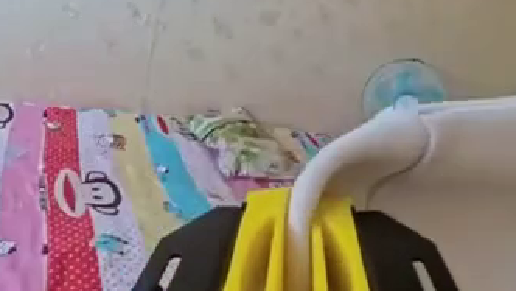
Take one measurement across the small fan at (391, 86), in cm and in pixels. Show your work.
Physical size: about 29.7 cm
Edges: (362, 93), (437, 76)
Size in the image = sqrt((437 - 362)^2 + (93 - 76)^2) = 77 px
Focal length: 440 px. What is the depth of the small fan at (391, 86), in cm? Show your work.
Distance = focal length * physical size / size in the image = 440 * 29.7 / 77 = 169.7 cm
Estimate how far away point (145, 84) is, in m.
1.450
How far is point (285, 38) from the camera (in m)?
1.585
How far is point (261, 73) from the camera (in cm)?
162.5
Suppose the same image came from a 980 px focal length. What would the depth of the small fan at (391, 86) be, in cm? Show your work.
Distance = focal length * physical size / size in the image = 980 * 29.7 / 77 = 378.0 cm
